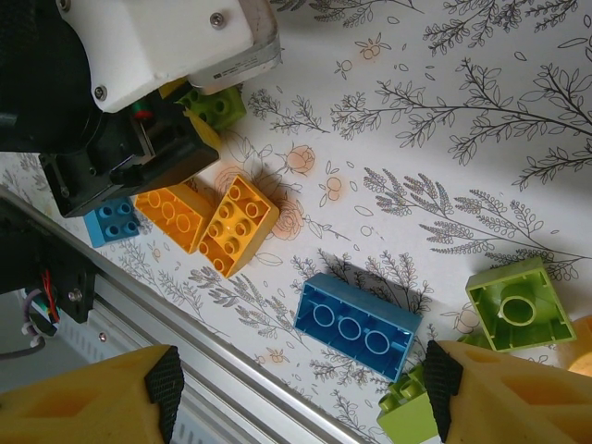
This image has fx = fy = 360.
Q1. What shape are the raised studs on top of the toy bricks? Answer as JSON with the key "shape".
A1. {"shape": "round"}

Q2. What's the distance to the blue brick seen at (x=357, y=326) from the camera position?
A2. 197 mm

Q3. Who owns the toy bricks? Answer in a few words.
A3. Can't tell from the photo.

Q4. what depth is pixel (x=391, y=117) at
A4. 186 mm

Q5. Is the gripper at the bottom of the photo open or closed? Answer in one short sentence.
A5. The gripper is open.

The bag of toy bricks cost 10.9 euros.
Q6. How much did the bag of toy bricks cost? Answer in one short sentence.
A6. The bag of toy bricks cost 10.9 euros.

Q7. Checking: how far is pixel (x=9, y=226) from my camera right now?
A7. 396 mm

